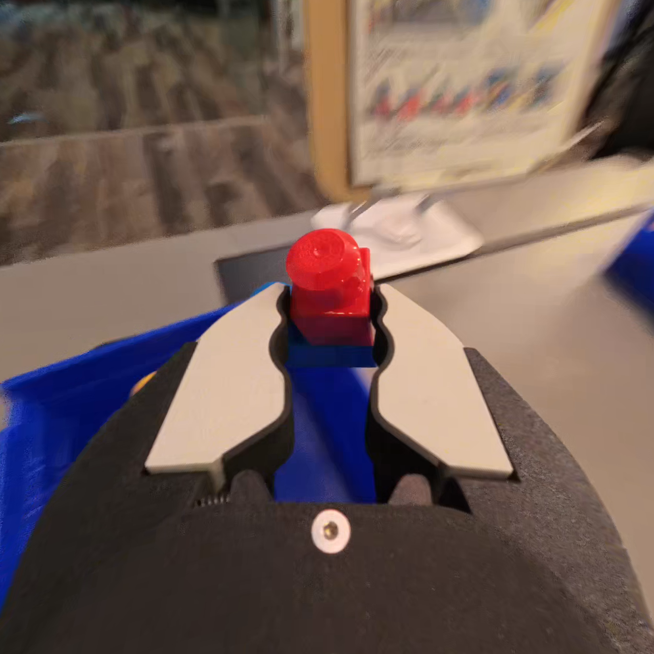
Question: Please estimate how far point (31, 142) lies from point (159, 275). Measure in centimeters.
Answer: 252.9

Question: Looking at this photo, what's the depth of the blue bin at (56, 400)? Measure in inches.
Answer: 9.2

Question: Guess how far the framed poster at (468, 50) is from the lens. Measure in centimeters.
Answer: 27.8

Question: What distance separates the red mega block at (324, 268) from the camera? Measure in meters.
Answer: 0.106

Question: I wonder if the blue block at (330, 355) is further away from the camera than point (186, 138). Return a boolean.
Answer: false

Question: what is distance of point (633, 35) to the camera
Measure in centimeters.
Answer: 166.8

